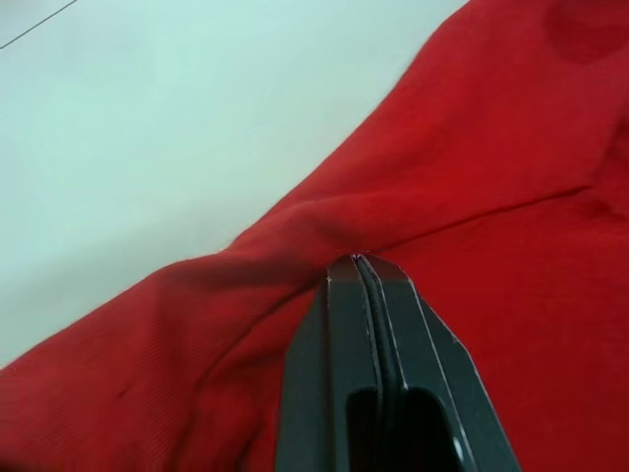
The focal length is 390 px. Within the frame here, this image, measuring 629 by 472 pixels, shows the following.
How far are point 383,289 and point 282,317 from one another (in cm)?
2.8

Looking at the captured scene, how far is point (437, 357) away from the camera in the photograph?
0.200 ft

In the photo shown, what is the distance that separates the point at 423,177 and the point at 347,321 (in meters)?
0.054

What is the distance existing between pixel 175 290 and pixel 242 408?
0.028 meters

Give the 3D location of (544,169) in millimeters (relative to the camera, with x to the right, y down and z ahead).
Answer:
(62, -18, 103)

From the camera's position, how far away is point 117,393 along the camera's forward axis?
2.80 inches

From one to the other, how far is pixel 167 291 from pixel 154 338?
0.010m

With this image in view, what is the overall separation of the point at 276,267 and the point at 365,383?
1.54 inches

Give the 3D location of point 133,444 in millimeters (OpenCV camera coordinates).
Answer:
(-32, 37, 68)

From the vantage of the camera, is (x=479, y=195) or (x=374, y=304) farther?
(x=479, y=195)

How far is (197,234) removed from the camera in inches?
4.51

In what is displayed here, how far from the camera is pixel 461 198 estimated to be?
101 mm

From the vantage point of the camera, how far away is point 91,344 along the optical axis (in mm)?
76

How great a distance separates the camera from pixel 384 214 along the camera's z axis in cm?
9.5

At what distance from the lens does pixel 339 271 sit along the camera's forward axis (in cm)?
7.9

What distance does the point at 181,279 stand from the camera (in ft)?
0.274

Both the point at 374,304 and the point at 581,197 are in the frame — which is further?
the point at 581,197

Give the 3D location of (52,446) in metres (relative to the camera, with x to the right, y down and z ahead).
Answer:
(-0.045, 0.036, 0.065)

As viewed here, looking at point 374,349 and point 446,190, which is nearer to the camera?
point 374,349

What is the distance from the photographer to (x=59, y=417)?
6.8 centimetres

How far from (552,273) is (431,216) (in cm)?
3.1
